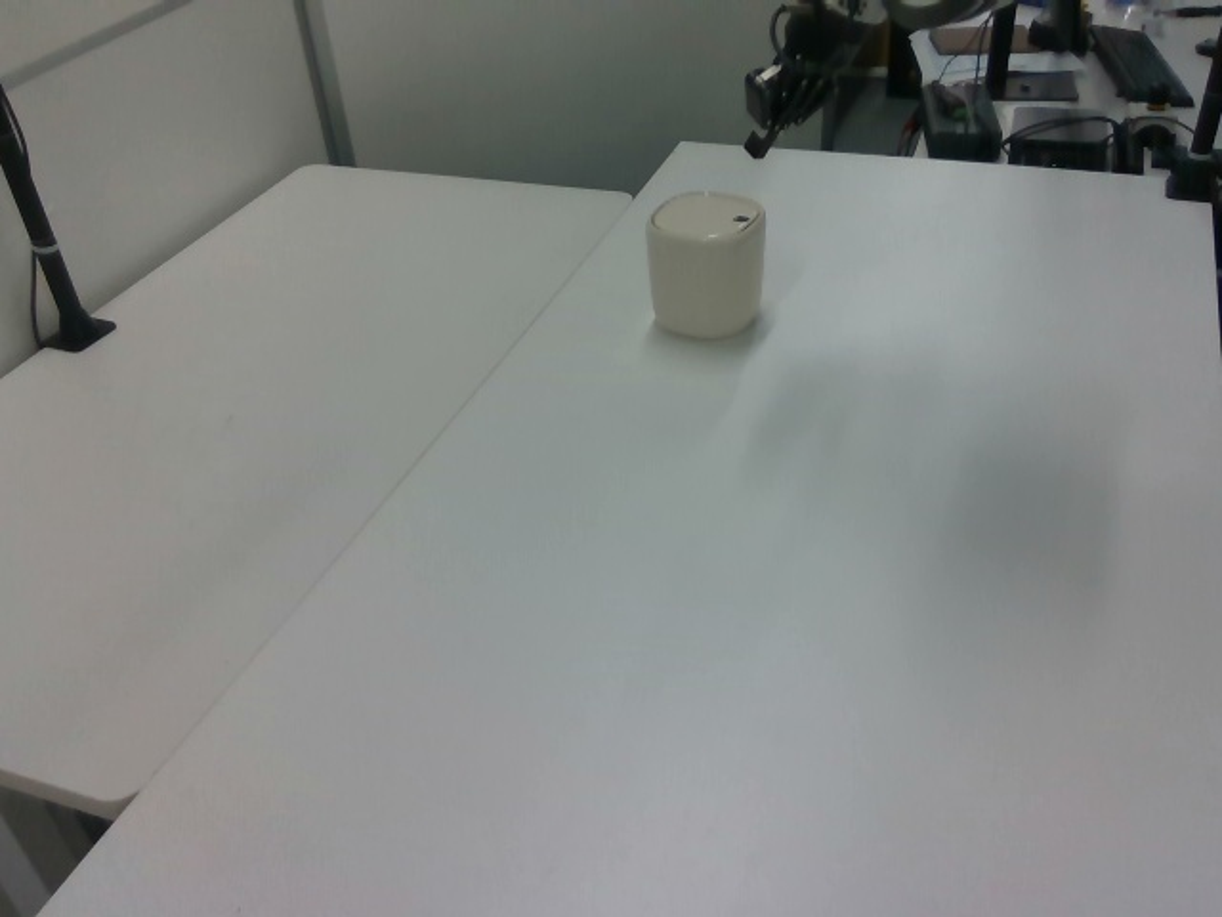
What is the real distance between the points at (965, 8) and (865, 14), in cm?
15.5
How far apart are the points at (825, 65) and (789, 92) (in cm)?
5.1
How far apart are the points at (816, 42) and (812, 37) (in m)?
0.006
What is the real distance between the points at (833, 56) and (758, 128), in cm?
11.8
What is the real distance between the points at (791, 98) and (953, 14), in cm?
23.7
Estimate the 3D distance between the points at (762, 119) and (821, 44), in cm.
9.5
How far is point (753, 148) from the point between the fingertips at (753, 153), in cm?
1.9
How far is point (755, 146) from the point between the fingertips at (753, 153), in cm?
2.2
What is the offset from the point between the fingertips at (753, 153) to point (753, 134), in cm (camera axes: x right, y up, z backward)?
-0.3, 1.4, 2.3
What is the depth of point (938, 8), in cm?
94.2
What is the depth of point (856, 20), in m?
1.08
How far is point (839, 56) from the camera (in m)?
1.11
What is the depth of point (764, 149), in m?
1.22
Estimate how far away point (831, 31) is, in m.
1.10
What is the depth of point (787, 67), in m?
1.13
